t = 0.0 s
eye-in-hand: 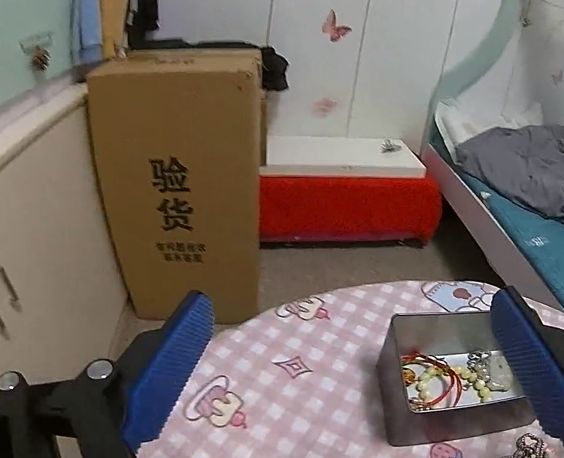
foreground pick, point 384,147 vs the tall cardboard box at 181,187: tall cardboard box at 181,187
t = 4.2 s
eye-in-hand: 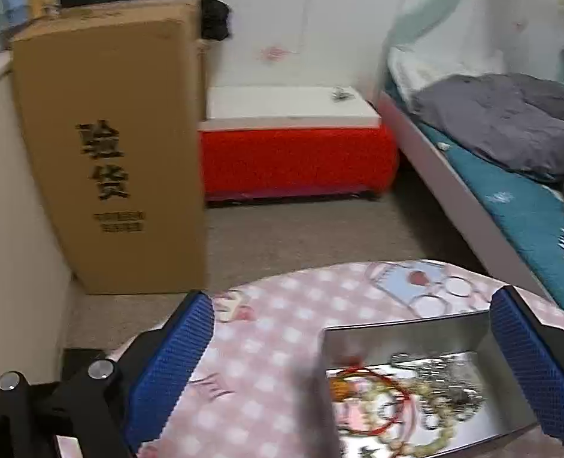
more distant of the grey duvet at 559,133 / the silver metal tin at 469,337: grey duvet
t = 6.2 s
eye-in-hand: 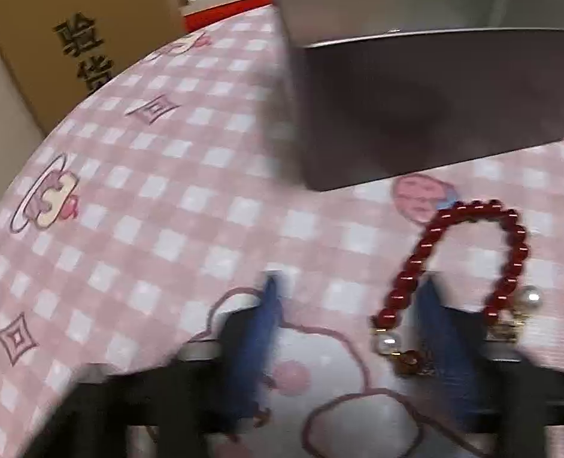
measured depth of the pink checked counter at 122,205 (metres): 0.16
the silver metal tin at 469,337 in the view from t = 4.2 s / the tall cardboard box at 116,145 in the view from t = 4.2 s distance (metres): 0.81
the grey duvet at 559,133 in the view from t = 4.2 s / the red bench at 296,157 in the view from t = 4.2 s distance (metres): 0.91
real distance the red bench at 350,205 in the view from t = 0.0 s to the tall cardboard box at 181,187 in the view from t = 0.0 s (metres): 0.70
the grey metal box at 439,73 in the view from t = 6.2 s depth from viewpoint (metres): 0.11
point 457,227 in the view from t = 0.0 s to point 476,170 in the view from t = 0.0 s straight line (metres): 0.47
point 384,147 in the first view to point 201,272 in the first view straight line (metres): 0.93
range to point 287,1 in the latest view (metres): 0.16
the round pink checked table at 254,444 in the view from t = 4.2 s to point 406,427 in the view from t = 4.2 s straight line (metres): 0.11
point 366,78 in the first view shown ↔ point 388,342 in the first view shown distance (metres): 1.41
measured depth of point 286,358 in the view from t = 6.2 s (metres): 0.12
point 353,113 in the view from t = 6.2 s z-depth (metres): 0.12
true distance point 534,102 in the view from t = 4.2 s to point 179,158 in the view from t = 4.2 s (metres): 1.32
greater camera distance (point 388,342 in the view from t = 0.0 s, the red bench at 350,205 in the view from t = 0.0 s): red bench at 350,205 in the view from t = 0.0 s
